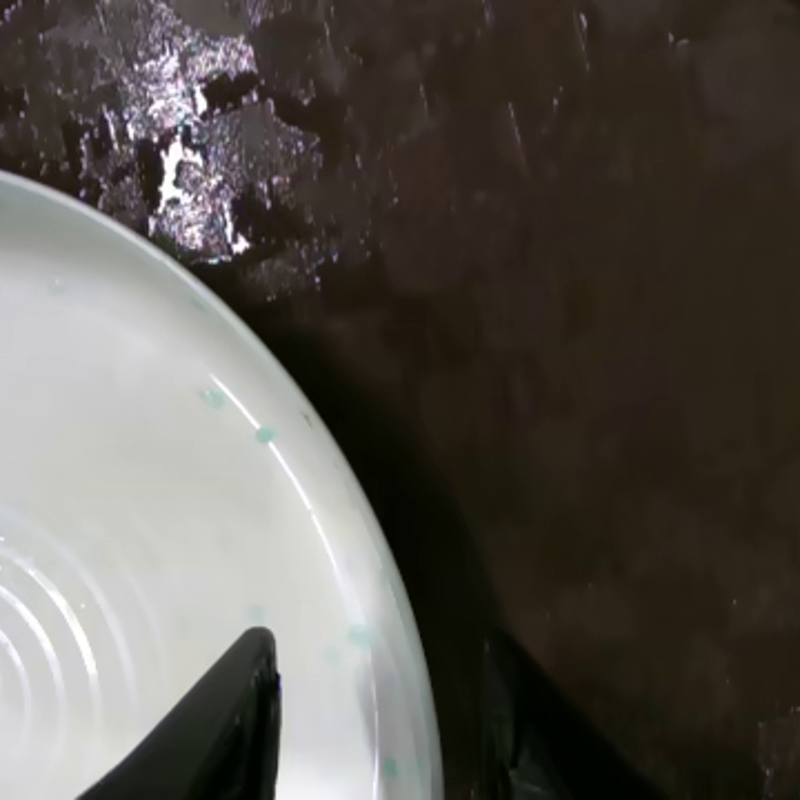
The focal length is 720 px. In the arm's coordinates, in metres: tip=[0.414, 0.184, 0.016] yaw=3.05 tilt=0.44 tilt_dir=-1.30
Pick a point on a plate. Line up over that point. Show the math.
Plate: pixel (16, 487)
Spot straight below the gripper: (397, 614)
Offset right in the image ≈ -0.072 m
Offset up in the image ≈ 0.017 m
Image right, in the arm's axes = (cos(yaw), sin(yaw)) = (cos(3.05), sin(3.05)) = (-0.996, 0.091)
Image up, in the arm's axes = (-sin(yaw), cos(yaw)) = (-0.091, -0.996)
Move = offset right × image right + offset up × image up = -0.072 × (-0.996, 0.091) + 0.017 × (-0.091, -0.996) = (0.070, -0.023) m
Target = tip + move = (0.414, 0.184) + (0.070, -0.023) = (0.484, 0.161) m
Length of the move = √(0.070² + (-0.023)²) = 0.074 m
Lined up to begin with (within 0.02 m)? 0.074 ≥ 0.02, so no
